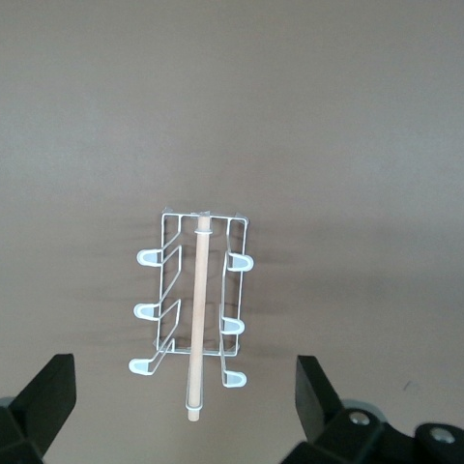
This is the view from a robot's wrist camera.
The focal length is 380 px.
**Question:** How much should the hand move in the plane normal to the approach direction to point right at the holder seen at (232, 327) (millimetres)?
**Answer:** Right: 39 millimetres; down: 75 millimetres

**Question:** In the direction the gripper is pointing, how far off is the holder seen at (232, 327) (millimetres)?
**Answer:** 289 millimetres

